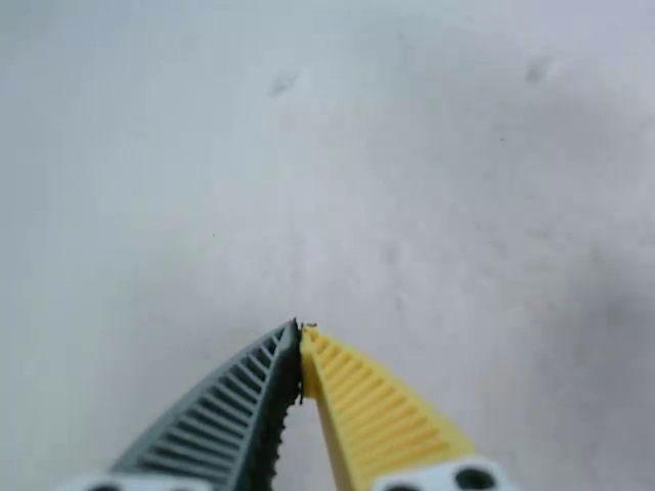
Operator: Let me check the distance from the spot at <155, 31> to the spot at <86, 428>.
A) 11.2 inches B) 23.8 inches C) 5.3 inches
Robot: A
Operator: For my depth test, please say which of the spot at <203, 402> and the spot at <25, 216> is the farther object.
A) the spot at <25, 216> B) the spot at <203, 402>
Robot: A
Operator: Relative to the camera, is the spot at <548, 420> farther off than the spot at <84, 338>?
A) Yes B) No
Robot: B
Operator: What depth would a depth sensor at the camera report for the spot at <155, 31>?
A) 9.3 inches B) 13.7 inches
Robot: B
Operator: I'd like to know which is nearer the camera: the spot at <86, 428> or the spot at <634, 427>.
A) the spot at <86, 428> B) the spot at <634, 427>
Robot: B
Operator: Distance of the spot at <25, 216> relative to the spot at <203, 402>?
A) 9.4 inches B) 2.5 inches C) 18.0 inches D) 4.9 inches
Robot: A
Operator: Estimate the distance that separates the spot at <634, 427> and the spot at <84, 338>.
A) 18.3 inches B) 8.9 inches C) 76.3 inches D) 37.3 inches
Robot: B
